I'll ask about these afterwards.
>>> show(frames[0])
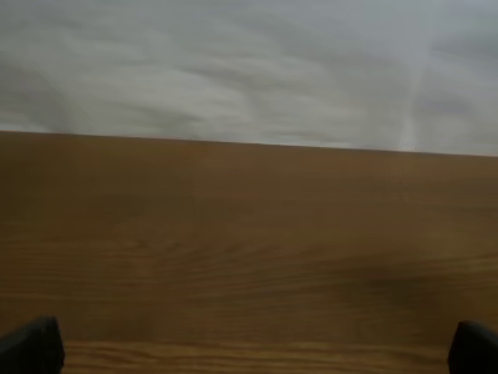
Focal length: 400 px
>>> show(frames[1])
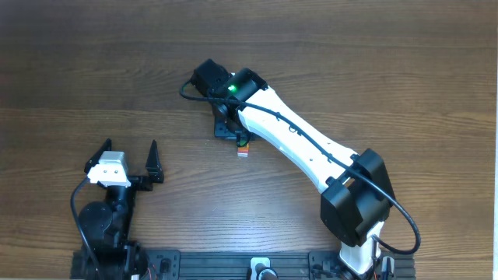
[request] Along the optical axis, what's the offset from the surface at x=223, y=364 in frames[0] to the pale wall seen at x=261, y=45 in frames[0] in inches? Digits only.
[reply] 10.3
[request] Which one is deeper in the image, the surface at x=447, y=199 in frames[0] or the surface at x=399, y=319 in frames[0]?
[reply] surface at x=447, y=199 in frames[0]
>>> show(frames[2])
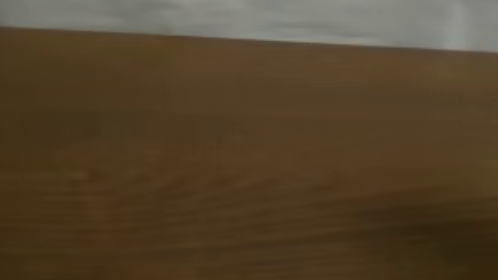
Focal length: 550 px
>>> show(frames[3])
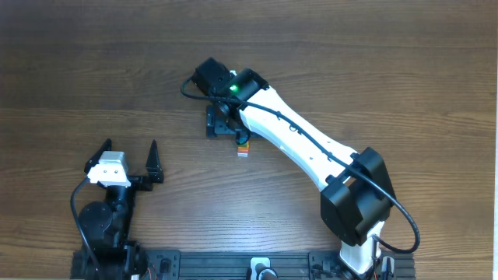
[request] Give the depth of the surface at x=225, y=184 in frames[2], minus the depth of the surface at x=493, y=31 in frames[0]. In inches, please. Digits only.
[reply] -5.3
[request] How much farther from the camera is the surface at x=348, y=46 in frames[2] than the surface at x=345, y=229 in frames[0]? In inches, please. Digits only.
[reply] 7.2
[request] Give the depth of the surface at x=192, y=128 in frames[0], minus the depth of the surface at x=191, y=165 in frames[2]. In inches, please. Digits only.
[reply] 7.4
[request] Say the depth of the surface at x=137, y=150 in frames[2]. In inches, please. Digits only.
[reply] 17.0
